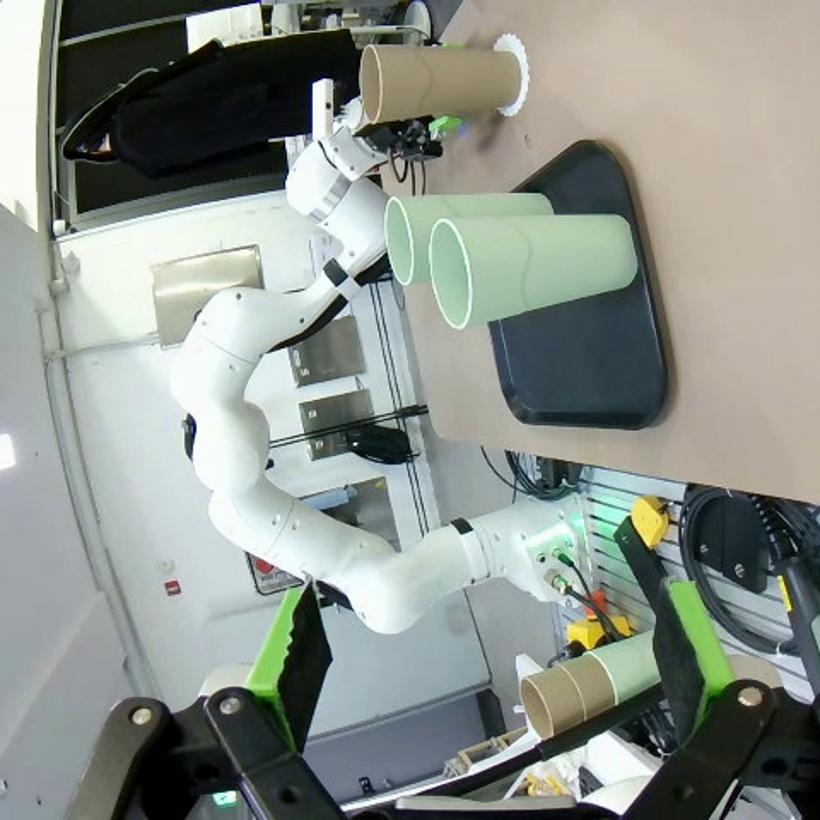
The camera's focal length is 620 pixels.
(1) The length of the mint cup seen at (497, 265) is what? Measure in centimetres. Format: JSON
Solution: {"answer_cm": 17.2}
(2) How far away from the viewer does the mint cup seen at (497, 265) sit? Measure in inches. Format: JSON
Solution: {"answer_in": 17.2}
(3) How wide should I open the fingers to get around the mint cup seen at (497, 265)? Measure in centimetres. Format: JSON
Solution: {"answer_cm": 7.2}
